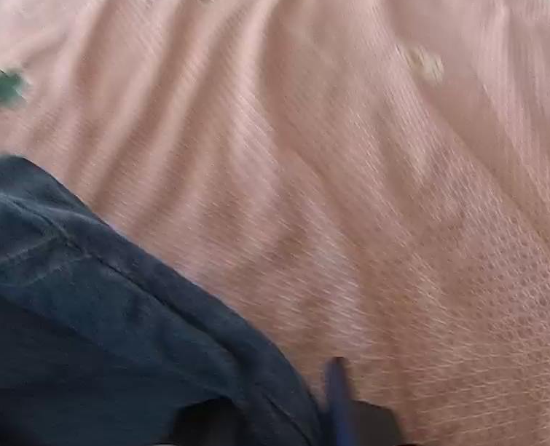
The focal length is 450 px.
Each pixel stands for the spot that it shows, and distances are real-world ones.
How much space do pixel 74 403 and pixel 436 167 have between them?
0.564 feet

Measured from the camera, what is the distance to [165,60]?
233 mm

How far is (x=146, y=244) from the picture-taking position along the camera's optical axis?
170 mm

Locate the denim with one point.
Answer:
[12, 305]

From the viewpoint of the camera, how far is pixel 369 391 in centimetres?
13.6

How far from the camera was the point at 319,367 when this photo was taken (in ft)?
0.465

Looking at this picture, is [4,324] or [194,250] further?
[194,250]

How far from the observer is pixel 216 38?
24.5cm

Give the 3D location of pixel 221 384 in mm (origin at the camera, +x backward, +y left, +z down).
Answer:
(-97, 12, 37)

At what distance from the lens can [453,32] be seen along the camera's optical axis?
256 millimetres

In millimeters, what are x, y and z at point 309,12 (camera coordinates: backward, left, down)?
(-263, -21, -135)

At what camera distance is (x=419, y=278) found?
161 millimetres

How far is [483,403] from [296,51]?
0.198 metres

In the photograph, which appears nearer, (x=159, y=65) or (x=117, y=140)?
(x=117, y=140)

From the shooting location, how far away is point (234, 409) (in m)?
0.091

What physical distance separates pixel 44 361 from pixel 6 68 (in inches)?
8.45

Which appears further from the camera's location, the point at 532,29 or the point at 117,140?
the point at 532,29

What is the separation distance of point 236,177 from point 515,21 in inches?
9.72
